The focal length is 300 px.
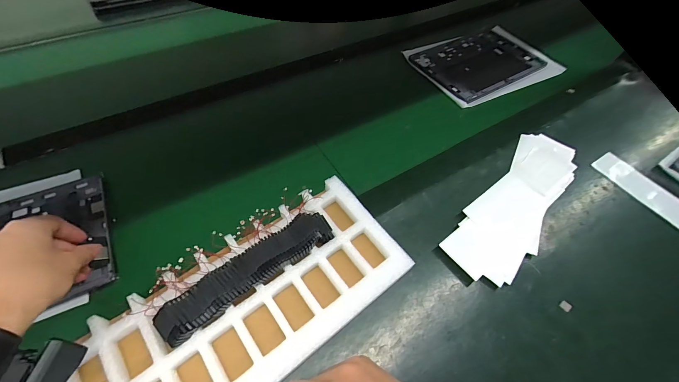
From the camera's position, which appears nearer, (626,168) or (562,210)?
(562,210)

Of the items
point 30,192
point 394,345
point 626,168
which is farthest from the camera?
point 626,168

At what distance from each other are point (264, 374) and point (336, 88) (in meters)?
0.48

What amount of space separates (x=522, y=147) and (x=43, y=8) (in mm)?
1046

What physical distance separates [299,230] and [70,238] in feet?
0.81

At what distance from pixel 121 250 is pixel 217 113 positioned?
0.942 feet

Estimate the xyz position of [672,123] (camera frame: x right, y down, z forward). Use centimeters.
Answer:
(55.2, -11.1, 50.0)

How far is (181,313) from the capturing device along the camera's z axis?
279 mm

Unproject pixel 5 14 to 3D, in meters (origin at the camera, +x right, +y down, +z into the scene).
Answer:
(-0.734, -0.388, 0.663)

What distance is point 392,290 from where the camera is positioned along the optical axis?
34.6 centimetres

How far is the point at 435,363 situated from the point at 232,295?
8.54 inches

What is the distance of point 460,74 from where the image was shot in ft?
1.95

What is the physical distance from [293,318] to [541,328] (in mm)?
271

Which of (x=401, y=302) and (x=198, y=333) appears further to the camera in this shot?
(x=401, y=302)

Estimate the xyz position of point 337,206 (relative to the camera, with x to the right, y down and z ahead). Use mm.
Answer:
(-3, 21, 398)

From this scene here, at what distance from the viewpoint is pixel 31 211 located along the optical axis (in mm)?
382

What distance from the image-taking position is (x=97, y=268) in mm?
343

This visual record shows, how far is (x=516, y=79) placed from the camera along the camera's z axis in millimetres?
585

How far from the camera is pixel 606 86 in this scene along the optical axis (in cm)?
57.3

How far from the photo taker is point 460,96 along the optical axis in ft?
1.81

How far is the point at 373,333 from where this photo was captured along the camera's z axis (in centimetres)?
32.0

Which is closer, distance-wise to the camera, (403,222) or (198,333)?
(198,333)

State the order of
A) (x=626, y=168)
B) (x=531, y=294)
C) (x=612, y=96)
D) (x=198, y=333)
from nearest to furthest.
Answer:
(x=198, y=333) → (x=531, y=294) → (x=626, y=168) → (x=612, y=96)
